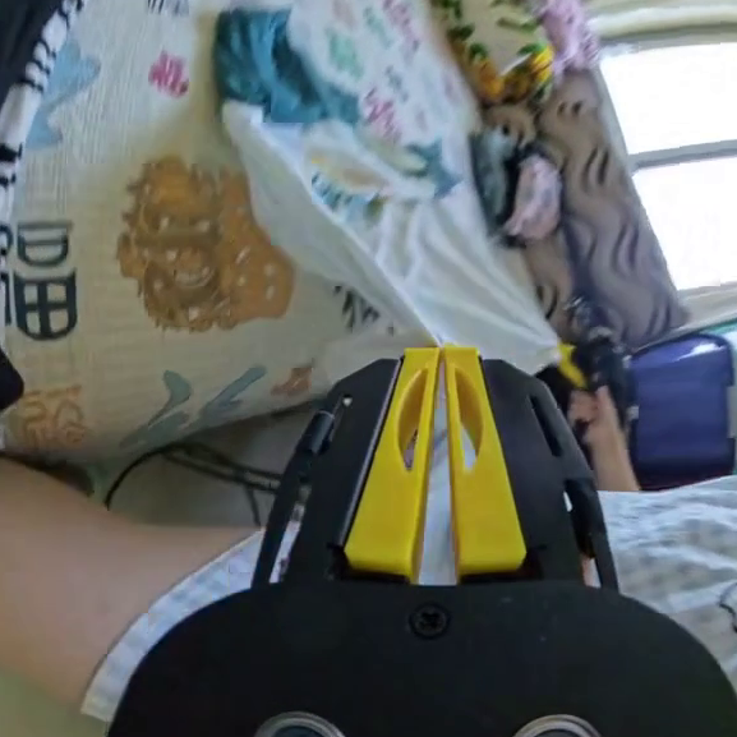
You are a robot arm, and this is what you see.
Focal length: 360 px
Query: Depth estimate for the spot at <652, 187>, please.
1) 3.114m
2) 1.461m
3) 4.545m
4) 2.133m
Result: 2)
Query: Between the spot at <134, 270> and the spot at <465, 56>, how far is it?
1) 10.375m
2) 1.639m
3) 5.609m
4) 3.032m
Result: 2)
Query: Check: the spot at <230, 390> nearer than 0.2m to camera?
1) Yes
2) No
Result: 2)
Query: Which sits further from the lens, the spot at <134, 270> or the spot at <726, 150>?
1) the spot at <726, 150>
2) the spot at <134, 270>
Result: 1)
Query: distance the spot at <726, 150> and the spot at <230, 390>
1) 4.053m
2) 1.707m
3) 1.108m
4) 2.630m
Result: 4)
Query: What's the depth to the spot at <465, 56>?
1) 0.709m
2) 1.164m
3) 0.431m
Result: 2)
